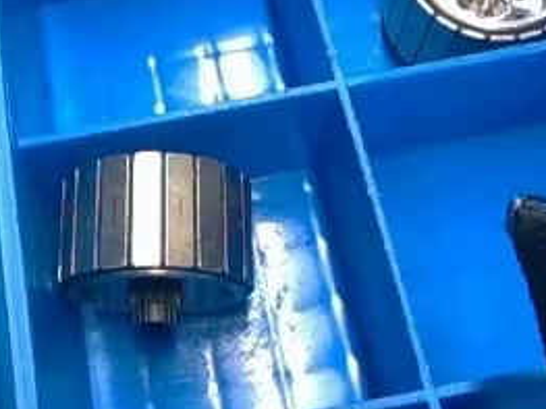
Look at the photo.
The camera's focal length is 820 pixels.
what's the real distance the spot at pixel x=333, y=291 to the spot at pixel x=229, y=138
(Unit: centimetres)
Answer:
3.4 centimetres
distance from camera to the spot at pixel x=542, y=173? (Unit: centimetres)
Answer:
16.2 centimetres
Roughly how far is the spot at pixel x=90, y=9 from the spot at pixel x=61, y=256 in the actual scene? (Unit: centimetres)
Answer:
6.3 centimetres
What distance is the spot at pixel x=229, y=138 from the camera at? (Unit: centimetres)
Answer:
14.0 centimetres
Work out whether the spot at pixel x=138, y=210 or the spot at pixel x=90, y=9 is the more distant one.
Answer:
the spot at pixel x=90, y=9
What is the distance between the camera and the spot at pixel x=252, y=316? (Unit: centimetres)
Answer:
15.1 centimetres
